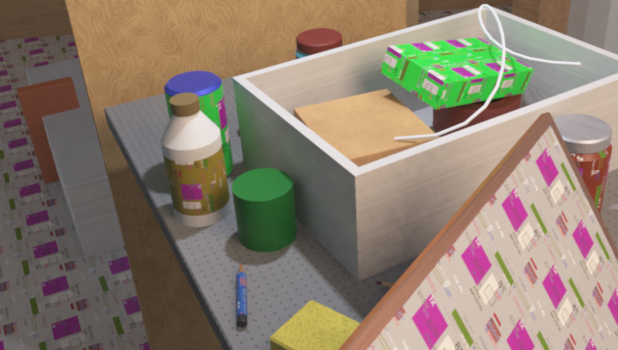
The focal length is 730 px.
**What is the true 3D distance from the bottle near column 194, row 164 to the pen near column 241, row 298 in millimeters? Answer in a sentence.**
The real-world distance between the bottle near column 194, row 164 and the pen near column 241, row 298 is approximately 158 mm.

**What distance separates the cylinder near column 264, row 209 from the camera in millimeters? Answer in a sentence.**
The distance between the lens and the cylinder near column 264, row 209 is 725 mm.

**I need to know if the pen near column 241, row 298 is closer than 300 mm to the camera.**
Nope

